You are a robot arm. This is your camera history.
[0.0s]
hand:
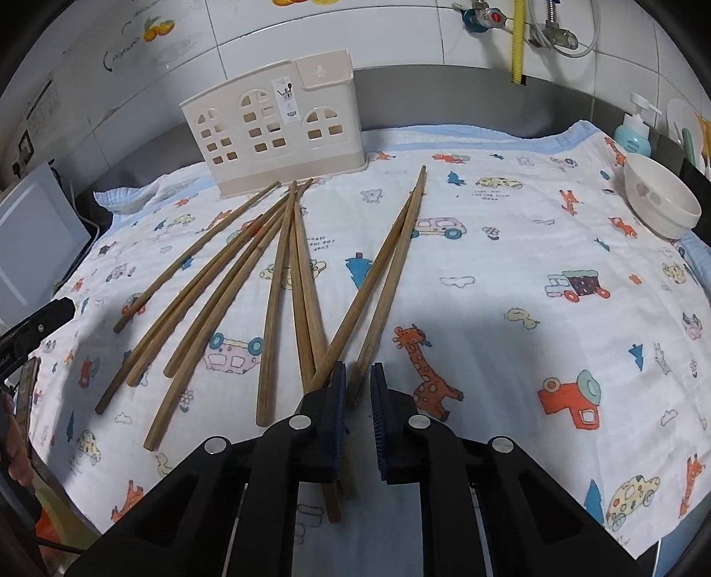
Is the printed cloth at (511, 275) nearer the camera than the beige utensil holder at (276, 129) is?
yes
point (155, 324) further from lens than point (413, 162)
no
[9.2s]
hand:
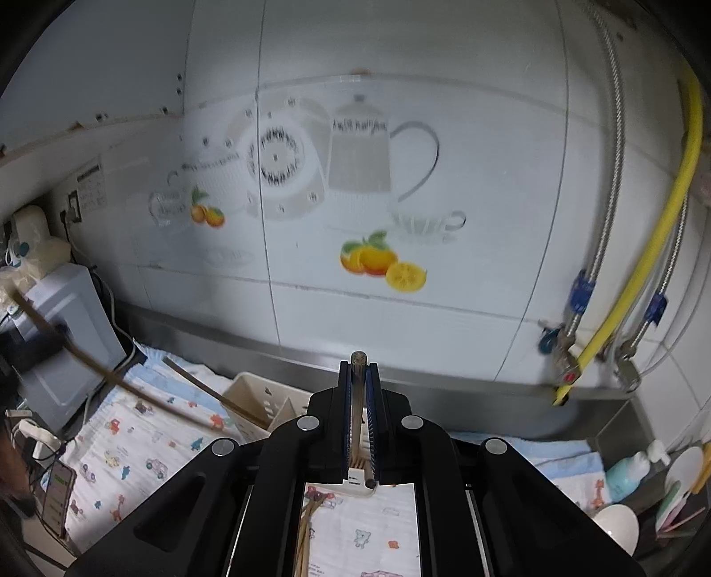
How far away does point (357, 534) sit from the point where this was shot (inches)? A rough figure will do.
10
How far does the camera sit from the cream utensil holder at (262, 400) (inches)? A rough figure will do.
13
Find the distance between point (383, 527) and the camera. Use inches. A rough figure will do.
10
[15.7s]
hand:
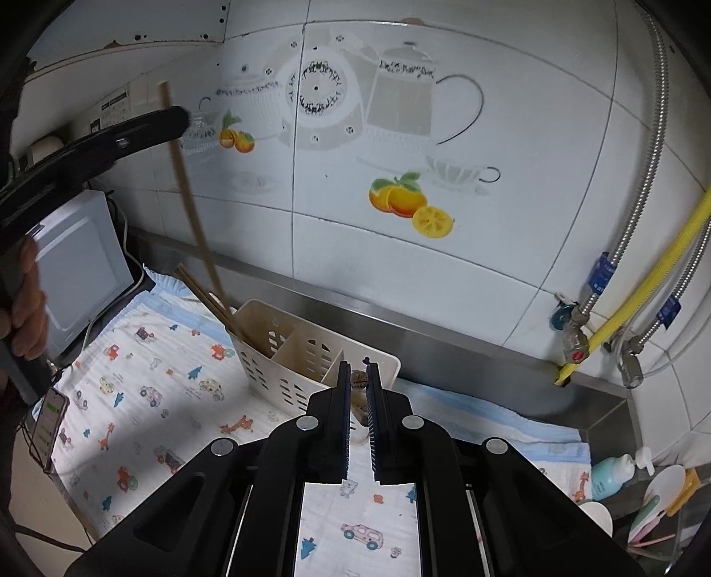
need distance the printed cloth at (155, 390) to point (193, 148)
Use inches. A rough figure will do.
15
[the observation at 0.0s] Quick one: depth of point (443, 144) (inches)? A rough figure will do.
12
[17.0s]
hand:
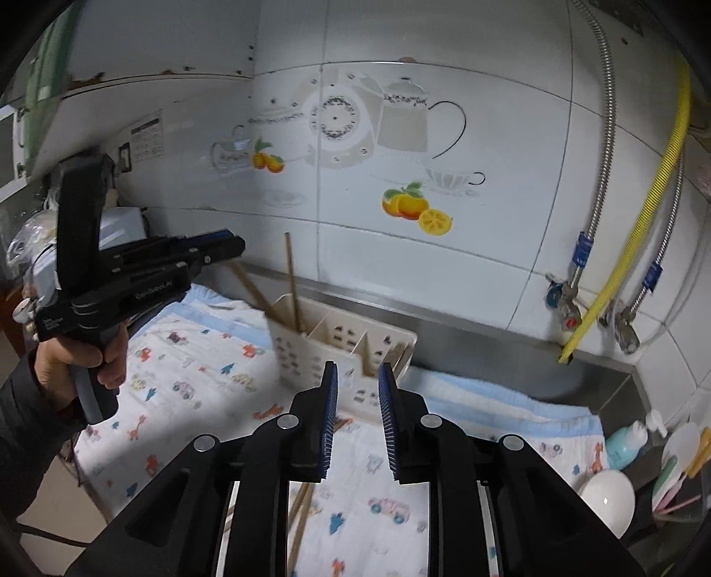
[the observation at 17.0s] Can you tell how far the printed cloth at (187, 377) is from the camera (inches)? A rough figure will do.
16
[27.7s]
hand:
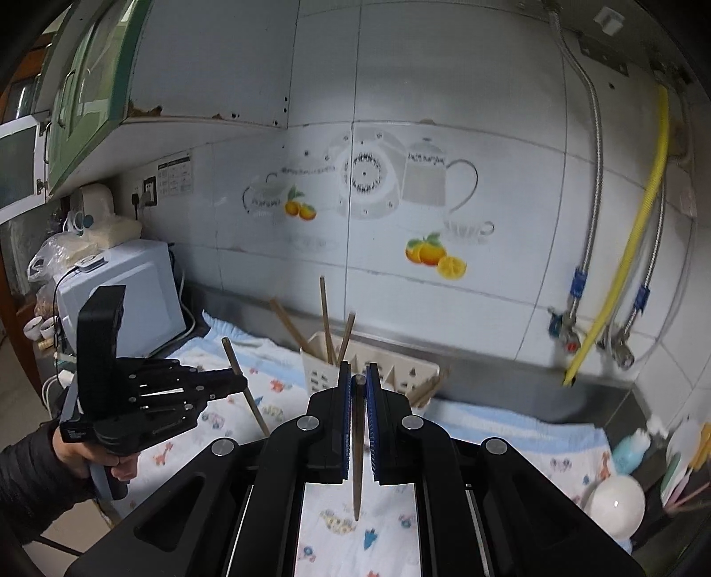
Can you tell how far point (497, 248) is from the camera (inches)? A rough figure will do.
14
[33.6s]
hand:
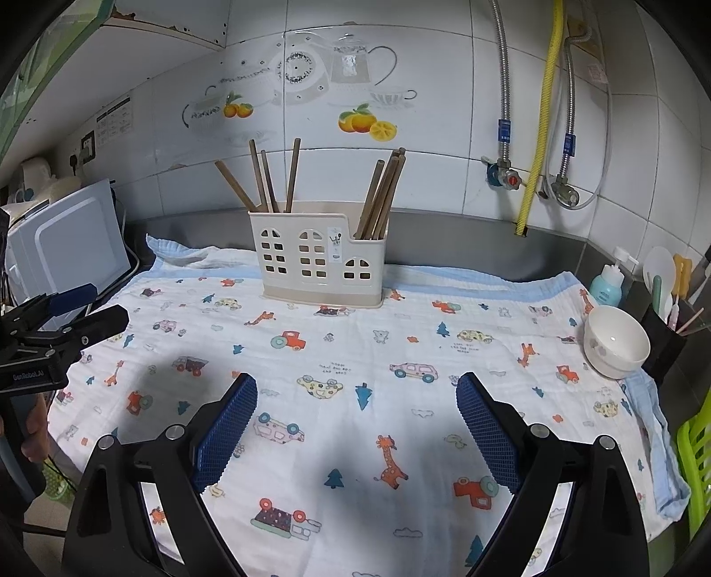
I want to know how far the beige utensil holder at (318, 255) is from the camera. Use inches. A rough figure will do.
14
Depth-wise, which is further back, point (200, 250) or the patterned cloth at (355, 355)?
point (200, 250)
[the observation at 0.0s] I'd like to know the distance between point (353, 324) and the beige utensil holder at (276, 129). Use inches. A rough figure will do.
9
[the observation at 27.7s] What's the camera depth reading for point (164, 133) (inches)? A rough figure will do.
10
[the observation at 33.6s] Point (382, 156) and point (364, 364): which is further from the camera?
point (382, 156)
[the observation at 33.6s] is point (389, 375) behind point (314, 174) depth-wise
no
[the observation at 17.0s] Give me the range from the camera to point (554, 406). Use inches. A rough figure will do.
15
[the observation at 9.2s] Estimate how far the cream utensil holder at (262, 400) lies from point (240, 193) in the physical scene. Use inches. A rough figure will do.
11
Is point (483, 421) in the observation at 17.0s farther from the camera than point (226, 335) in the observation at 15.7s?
no
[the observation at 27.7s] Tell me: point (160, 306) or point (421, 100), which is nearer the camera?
point (421, 100)
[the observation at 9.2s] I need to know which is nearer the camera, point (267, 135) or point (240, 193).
point (267, 135)
